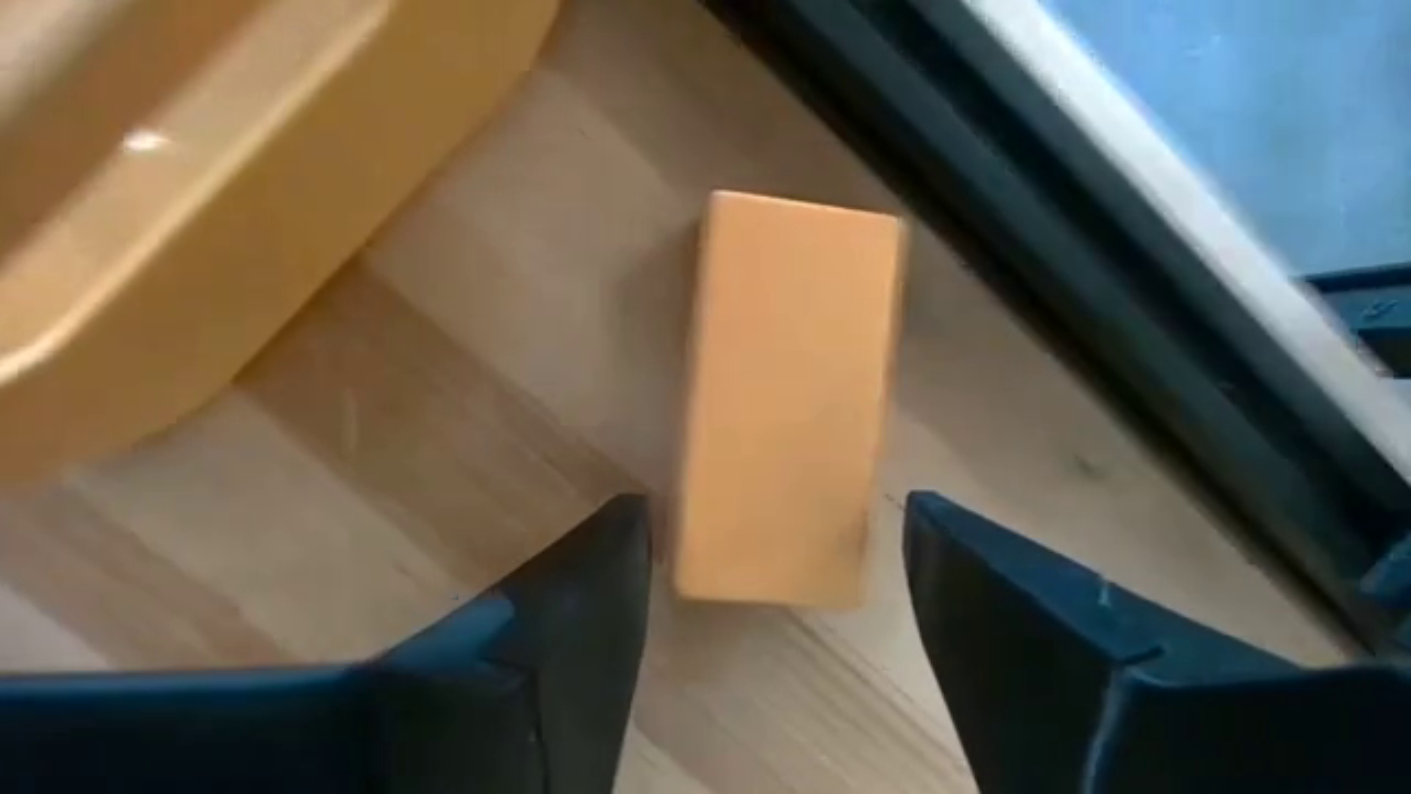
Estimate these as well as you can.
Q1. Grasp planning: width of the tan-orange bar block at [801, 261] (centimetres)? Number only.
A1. 2.8

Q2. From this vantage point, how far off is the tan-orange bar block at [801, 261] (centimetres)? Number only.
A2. 10.3

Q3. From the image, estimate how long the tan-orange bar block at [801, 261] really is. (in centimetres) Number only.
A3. 5.7

